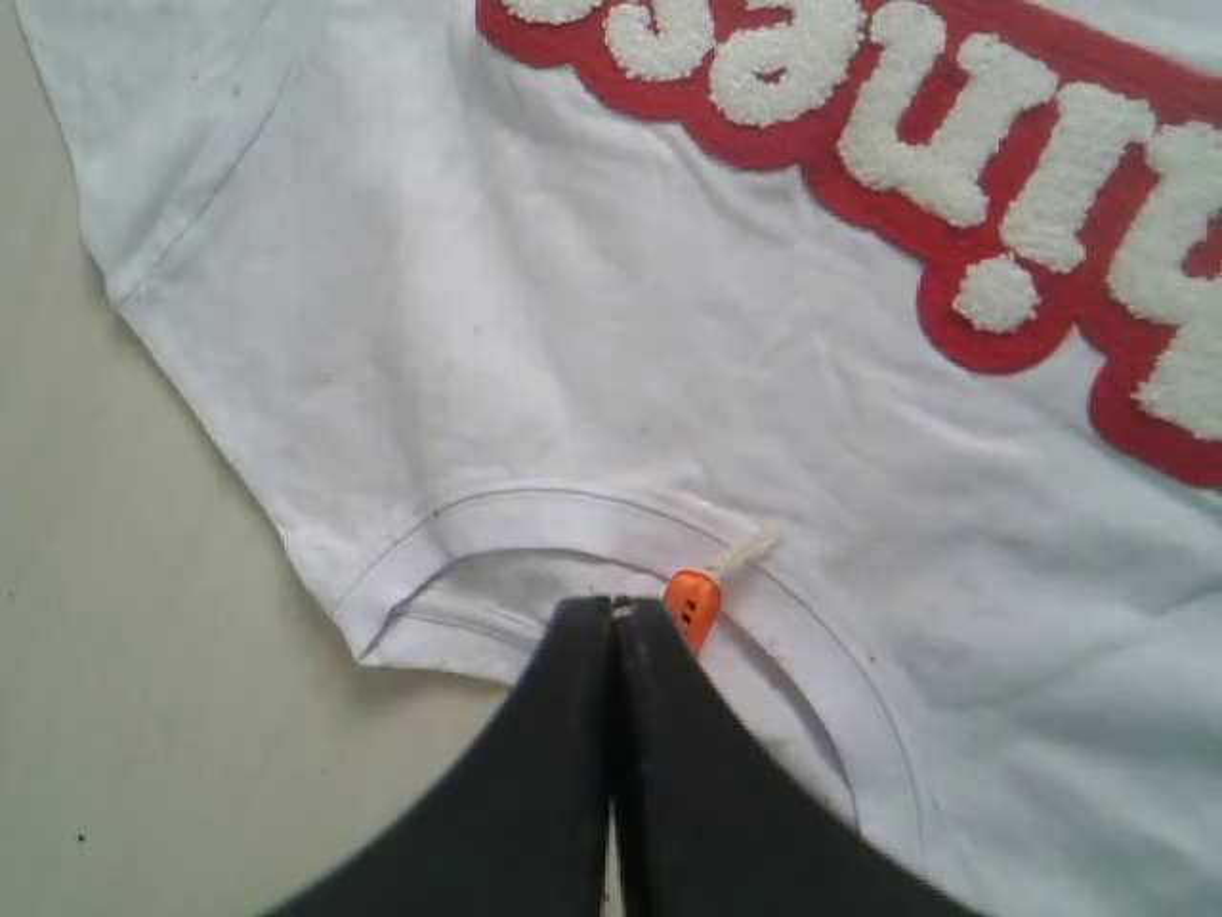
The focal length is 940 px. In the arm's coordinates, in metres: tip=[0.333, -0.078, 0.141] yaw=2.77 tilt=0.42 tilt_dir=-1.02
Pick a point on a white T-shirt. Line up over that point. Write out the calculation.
White T-shirt: at (537, 295)
Going straight down, the gripper lands at: (798, 468)
Error right in the picture: about -0.083 m
Error up in the picture: about 0.049 m
Picture right, in the arm's axes = (cos(yaw), sin(yaw)) = (cos(2.77), sin(2.77)) = (-0.932, 0.363)
Picture up, in the arm's axes = (-sin(yaw), cos(yaw)) = (-0.363, -0.932)
Move = error right * picture right + error up * picture up = -0.083 * (-0.932, 0.363) + 0.049 * (-0.363, -0.932) = (0.060, -0.076) m
Goal = tip + move = (0.333, -0.078) + (0.060, -0.076) = (0.393, -0.154) m
Length of the move = sqrt(0.060^2 + (-0.076)^2) = 0.097 m
Lined up before moving (within 0.02 m)? 0.097 >= 0.02, so no
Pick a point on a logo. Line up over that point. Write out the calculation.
Logo: at (1020, 148)
Going straight down, the gripper lands at: (798, 468)
Error right in the picture: about 0.053 m
Error up in the picture: about 0.086 m
Picture right, in the arm's axes = (cos(yaw), sin(yaw)) = (cos(2.77), sin(2.77)) = (-0.932, 0.363)
Picture up, in the arm's axes = (-sin(yaw), cos(yaw)) = (-0.363, -0.932)
Move = error right * picture right + error up * picture up = 0.053 * (-0.932, 0.363) + 0.086 * (-0.363, -0.932) = (-0.081, -0.061) m
Goal = tip + move = (0.333, -0.078) + (-0.081, -0.061) = (0.252, -0.139) m
Length of the move = sqrt((-0.081)^2 + (-0.061)^2) = 0.101 m
Lined up before moving (within 0.02 m)? 0.101 >= 0.02, so no
